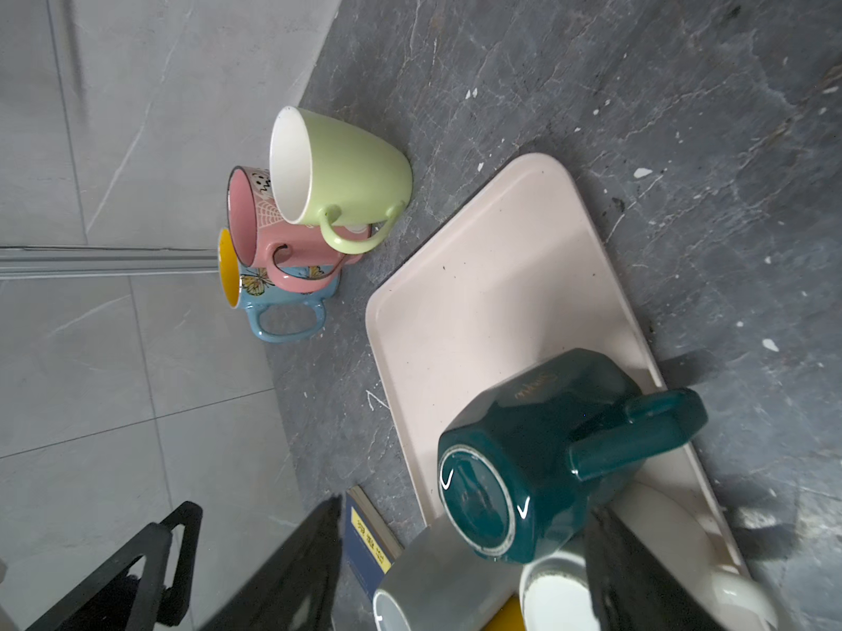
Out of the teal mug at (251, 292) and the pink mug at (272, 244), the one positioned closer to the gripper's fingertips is the pink mug.
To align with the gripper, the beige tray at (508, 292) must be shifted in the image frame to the left.
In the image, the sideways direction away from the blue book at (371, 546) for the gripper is right.
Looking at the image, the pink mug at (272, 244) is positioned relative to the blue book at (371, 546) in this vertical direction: up.
